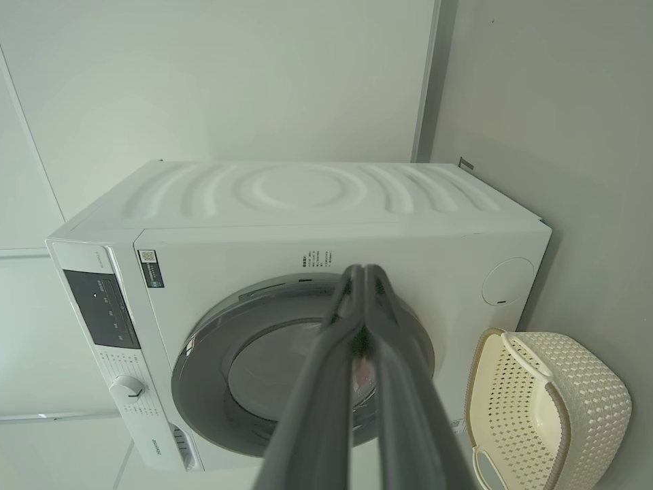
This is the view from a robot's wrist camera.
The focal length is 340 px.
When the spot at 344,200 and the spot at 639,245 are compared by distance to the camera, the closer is the spot at 639,245.
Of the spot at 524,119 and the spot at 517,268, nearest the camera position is the spot at 517,268.
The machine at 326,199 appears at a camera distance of 59.2 cm.
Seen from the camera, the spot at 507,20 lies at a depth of 70.0 cm.
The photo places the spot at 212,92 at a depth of 85.7 cm.
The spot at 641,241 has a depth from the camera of 41.1 cm.
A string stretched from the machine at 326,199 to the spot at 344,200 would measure 3.3 cm.
